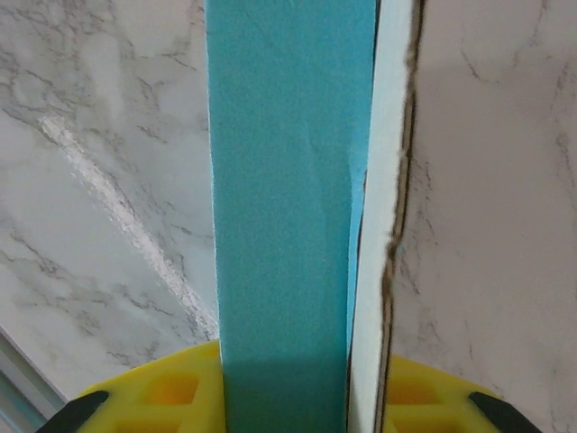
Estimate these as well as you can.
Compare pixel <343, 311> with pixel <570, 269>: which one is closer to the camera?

Pixel <343, 311>.

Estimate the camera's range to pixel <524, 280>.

204 millimetres.

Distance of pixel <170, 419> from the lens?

58 millimetres.

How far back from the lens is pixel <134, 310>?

202 millimetres.

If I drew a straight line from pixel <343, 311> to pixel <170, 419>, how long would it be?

34 millimetres.

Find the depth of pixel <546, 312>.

208 millimetres.

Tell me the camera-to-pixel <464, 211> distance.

196 millimetres.

